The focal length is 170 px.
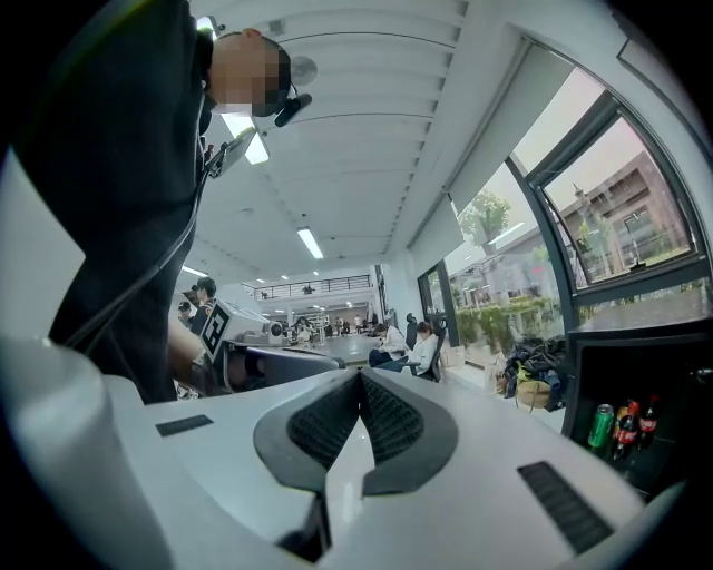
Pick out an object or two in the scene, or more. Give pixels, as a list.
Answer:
- green can [601, 426]

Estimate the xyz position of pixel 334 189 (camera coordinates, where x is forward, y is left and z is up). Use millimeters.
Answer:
(2064, 320, 1272)

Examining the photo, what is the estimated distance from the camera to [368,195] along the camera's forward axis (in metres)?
2.25

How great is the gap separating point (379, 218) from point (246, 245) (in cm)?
258.5

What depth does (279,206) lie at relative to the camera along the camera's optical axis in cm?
213.4

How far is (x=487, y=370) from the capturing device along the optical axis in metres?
1.10

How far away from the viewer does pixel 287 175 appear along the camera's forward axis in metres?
1.69

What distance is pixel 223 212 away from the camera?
1958 mm

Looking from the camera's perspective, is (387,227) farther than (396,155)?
Yes

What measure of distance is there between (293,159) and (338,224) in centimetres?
142.0

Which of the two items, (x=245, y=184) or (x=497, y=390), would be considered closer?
(x=497, y=390)

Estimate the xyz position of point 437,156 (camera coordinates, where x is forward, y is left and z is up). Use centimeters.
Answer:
(139.2, -80.7, 132.4)

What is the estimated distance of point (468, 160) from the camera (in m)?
1.27

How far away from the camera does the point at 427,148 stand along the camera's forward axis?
4.851 ft

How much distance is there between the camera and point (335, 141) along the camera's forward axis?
1.39m

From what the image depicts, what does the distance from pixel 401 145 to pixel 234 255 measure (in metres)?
3.68

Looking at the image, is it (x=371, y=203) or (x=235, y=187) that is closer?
(x=235, y=187)

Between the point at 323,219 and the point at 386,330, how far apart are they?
209.0 cm
